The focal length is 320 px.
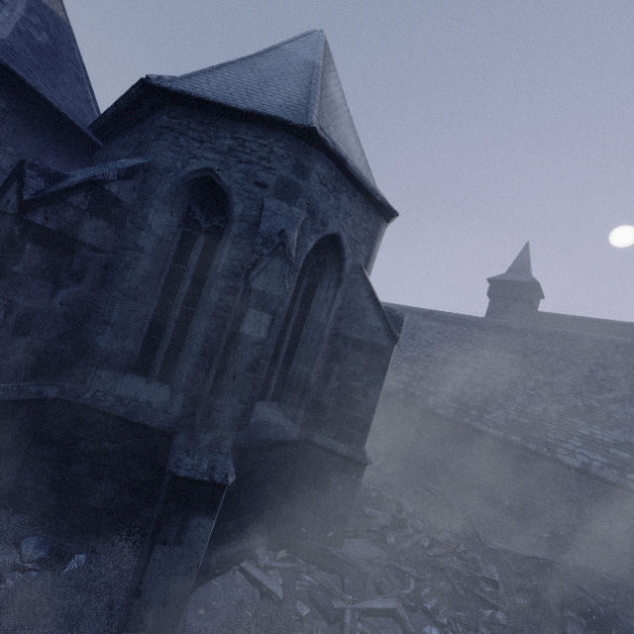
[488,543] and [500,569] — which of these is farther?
[488,543]

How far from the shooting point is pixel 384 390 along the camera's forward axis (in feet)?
54.6

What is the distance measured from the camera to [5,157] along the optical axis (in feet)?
20.9

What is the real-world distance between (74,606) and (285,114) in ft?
24.6

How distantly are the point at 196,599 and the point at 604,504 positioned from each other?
507 inches

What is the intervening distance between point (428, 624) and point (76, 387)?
7.32 meters

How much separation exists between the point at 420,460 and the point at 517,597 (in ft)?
25.6

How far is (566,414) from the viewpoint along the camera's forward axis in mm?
12984

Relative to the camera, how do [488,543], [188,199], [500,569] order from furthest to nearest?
[488,543]
[500,569]
[188,199]

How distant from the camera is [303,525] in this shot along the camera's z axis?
640cm

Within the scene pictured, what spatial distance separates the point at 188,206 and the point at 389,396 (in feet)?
45.0

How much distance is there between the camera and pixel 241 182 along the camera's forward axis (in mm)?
5164

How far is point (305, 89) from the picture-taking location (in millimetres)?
6281

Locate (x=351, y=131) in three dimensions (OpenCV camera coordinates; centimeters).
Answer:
(80, -434, 741)

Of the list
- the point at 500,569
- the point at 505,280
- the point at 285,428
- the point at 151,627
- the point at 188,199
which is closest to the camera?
the point at 151,627

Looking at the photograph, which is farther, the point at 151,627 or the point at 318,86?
the point at 318,86

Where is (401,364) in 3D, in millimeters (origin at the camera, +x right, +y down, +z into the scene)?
(4914, 2730, 18391)

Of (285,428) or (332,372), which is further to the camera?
(332,372)

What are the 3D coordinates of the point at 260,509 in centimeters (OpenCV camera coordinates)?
(-108, 367, 604)

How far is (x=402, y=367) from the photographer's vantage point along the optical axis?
713 inches

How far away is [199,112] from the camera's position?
5.32 meters

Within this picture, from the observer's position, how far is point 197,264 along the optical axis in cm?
558

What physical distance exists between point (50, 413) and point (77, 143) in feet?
21.9
